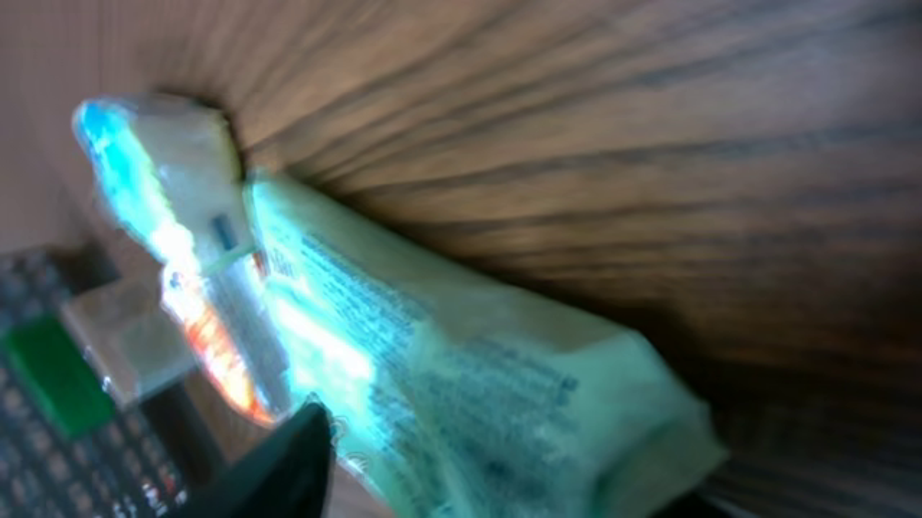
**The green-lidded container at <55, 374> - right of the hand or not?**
No

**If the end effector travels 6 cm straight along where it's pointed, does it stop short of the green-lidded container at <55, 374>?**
Yes

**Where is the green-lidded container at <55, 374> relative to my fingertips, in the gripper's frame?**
Left: 19.8 cm / down: 7.6 cm / forward: 10.9 cm

